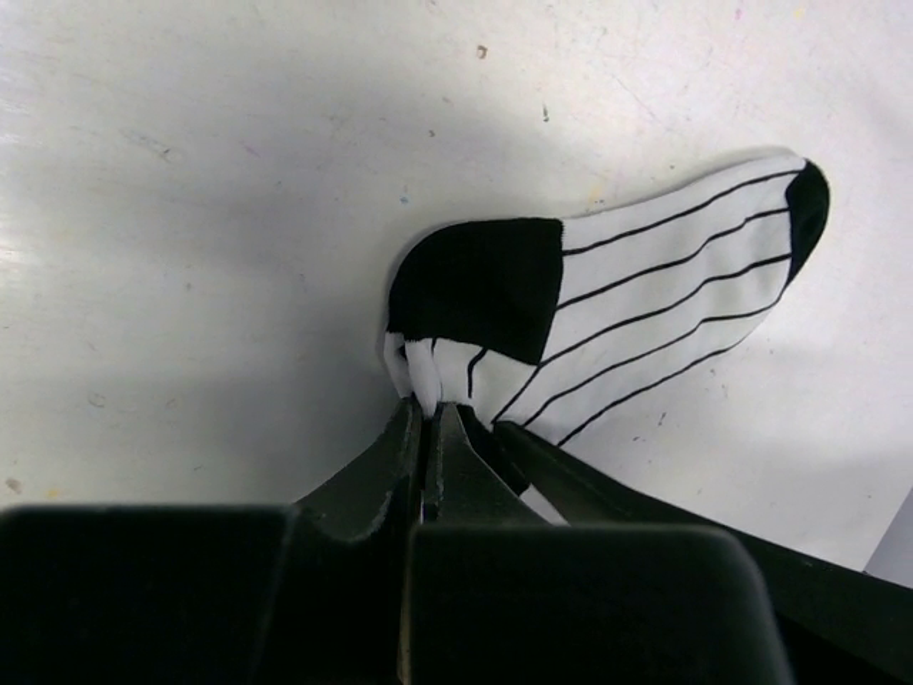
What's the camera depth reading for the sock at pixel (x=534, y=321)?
6.9 inches
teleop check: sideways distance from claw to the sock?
1.2 inches to the right
